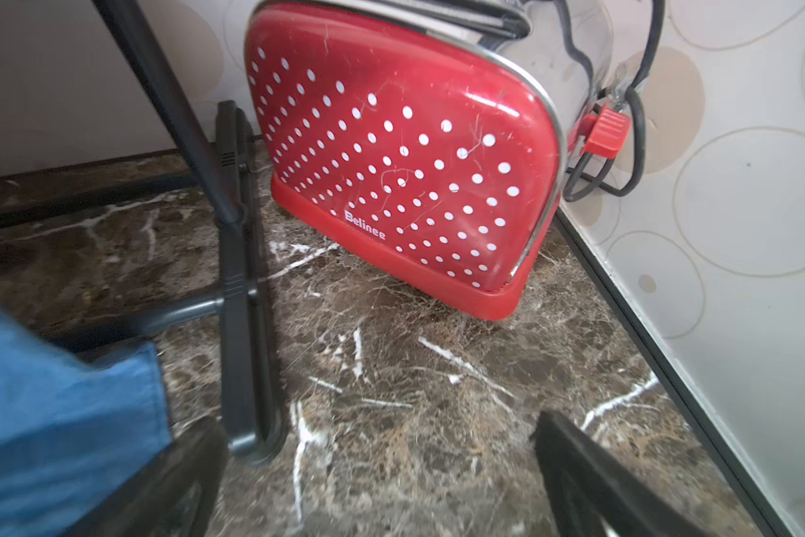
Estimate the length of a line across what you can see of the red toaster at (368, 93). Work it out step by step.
Physical span ≈ 22.7 cm
Endpoints: (245, 48), (566, 167)
Span in the image = √((566 − 245)² + (167 − 48)²) = 342 px
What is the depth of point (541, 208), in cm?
19.5
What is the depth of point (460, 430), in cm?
24.3
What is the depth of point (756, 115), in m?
0.230
